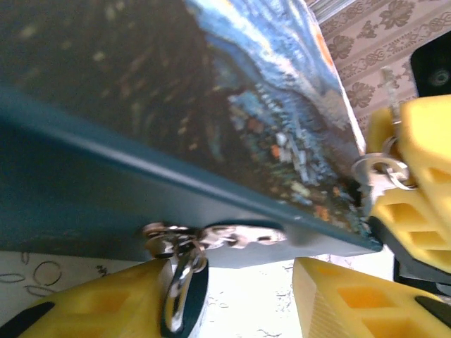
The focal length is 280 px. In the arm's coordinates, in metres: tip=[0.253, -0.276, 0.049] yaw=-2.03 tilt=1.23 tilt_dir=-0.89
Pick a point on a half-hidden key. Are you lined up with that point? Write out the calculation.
Half-hidden key: at (378, 185)
Going straight down, the gripper lands at: (233, 269)
Gap right in the picture ≈ 0.007 m
Gap up in the picture ≈ 0.017 m
Picture right, in the arm's axes = (cos(yaw), sin(yaw)) = (cos(-2.03), sin(-2.03)) = (-0.443, -0.896)
Picture up, in the arm's axes = (-sin(yaw), cos(yaw)) = (0.896, -0.443)
Move = gap right · picture right + gap up · picture up = 0.007 · (-0.443, -0.896) + 0.017 · (0.896, -0.443) = (0.012, -0.014) m
New position = tip + move = (0.253, -0.276) + (0.012, -0.014) = (0.265, -0.290) m
Length of the move = √(0.012² + (-0.014)²) = 0.018 m
Lined up (within 0.02 m)? 0.018 < 0.02, so yes
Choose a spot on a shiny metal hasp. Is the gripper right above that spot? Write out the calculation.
Shiny metal hasp: at (232, 236)
Going straight down, the gripper lands at: (233, 269)
Gap right in the picture ≈ -0.024 m
Gap up in the picture ≈ 0.001 m
Picture right, in the arm's axes = (cos(yaw), sin(yaw)) = (cos(-2.03), sin(-2.03)) = (-0.443, -0.896)
Picture up, in the arm's axes = (-sin(yaw), cos(yaw)) = (0.896, -0.443)
Move = gap right · picture right + gap up · picture up = -0.024 · (-0.443, -0.896) + 0.001 · (0.896, -0.443) = (0.012, 0.021) m
New position = tip + move = (0.253, -0.276) + (0.012, 0.021) = (0.265, -0.255) m
Length of the move = √(0.012² + 0.021²) = 0.024 m
Lined up (within 0.02 m)? 0.024 ≥ 0.02, so no
